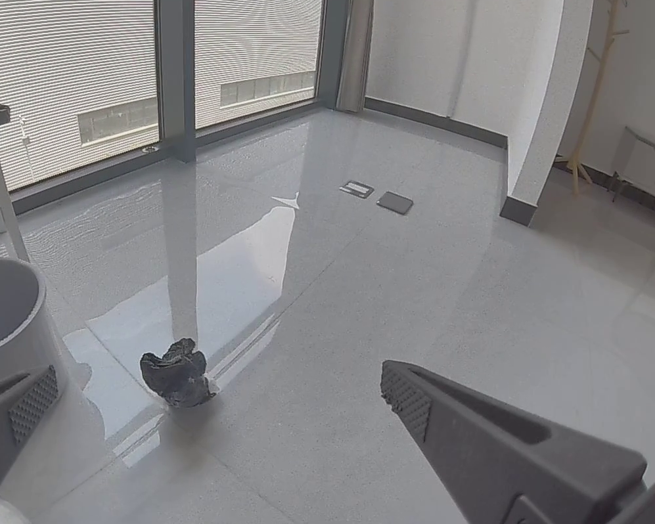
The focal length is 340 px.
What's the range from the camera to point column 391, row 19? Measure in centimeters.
220.1 cm.

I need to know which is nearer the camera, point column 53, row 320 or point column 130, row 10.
Point column 53, row 320.

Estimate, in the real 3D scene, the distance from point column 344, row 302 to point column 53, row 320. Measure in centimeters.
71.7 cm.

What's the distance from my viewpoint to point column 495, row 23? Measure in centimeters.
199.2 cm.

